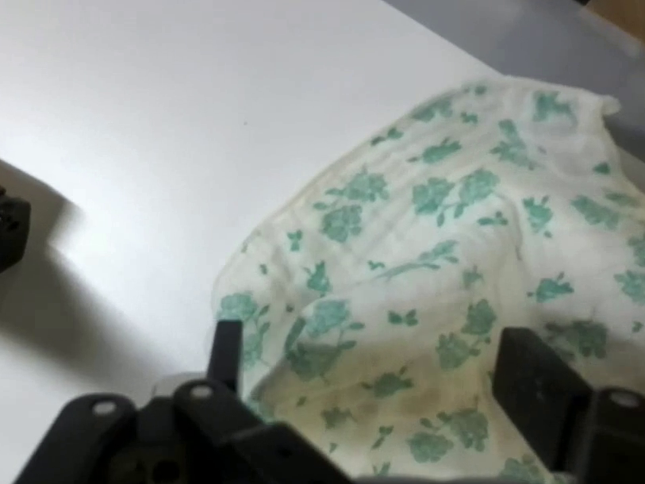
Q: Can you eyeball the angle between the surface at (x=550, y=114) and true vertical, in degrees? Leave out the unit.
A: 34
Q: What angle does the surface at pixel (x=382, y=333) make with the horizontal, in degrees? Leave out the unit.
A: 23
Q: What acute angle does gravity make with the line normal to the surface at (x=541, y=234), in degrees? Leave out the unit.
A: 1
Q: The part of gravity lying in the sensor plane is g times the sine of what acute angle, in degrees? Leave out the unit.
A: 1
